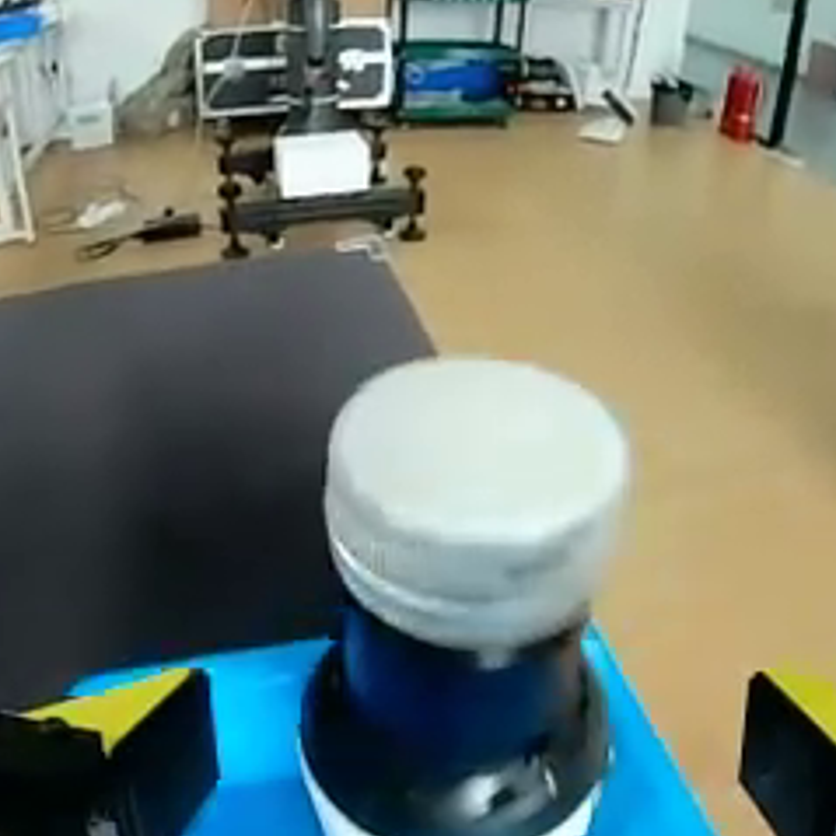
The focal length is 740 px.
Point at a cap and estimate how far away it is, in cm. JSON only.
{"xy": [477, 477], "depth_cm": 9.2}
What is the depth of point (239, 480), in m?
0.372
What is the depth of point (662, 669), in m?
1.215
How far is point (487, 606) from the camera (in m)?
0.092
